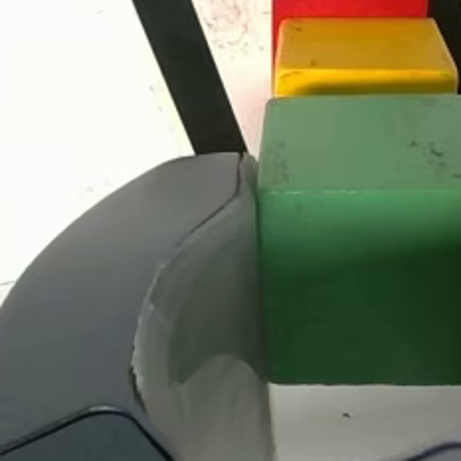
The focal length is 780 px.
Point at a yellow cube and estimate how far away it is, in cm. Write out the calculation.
Position in the image: (327, 56)
Opposite edges: (277, 57), (449, 53)
Apparent span = √((449 − 277)² + (57 − 53)²) = 172 px
Physical span ≈ 3.9 cm
Depth = focal length × physical span / apparent span = 780 × 3.9 / 172 = 17.7 cm
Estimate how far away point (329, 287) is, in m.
0.119
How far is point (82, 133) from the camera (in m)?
0.268
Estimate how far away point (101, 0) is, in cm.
24.3
